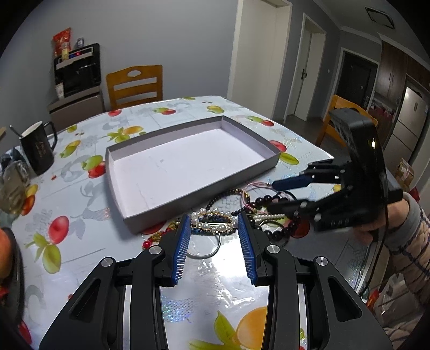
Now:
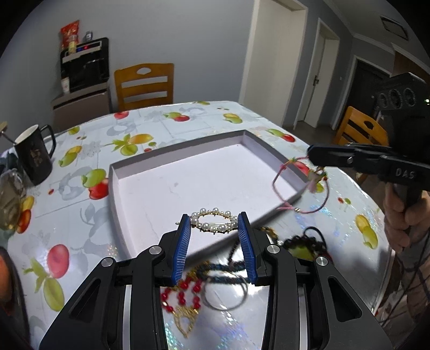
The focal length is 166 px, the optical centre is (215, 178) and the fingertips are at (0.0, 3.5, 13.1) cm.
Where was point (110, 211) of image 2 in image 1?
[106, 185]
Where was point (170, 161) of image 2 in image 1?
[158, 144]
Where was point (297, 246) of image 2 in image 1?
[269, 205]
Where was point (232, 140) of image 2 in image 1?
[212, 125]
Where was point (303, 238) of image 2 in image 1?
[275, 198]
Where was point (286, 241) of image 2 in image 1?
[257, 199]
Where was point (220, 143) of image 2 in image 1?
[201, 128]
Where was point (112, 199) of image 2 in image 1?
[108, 177]
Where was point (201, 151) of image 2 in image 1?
[184, 135]
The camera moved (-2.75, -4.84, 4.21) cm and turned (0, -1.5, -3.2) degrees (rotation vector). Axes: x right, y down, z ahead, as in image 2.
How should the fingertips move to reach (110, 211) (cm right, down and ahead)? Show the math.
Match in image 1: (106, 185)
Lens distortion: too large to triangulate
Depth ≈ 21.1 cm
Right of the camera ≈ -15.8 cm
Down from the camera ≈ 5.0 cm
From the fingertips = (right, down, depth) - fingertips = (-15.8, 5.0, 21.1) - (0.0, 3.5, 13.1) = (-15.8, 1.5, 8.0) cm
Between the fingers? no
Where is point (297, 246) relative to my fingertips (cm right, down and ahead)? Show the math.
Match in image 1: (269, 205)
Lens distortion: too large to triangulate
Depth ≈ 20.1 cm
Right of the camera ≈ 11.7 cm
Down from the camera ≈ 9.6 cm
From the fingertips = (right, down, depth) - fingertips = (11.7, 9.6, 20.1) - (0.0, 3.5, 13.1) = (11.7, 6.1, 7.0) cm
Between the fingers? no
